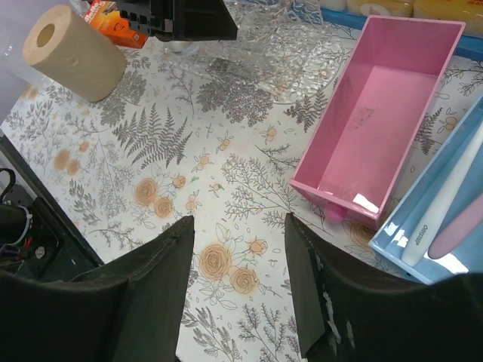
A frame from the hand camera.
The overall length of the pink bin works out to 7.1 inches.
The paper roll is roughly 3.9 inches across.
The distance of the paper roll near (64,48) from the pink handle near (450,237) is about 20.3 inches.
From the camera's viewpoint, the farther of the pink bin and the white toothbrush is the pink bin.
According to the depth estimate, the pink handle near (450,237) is 9.3 inches from the camera.
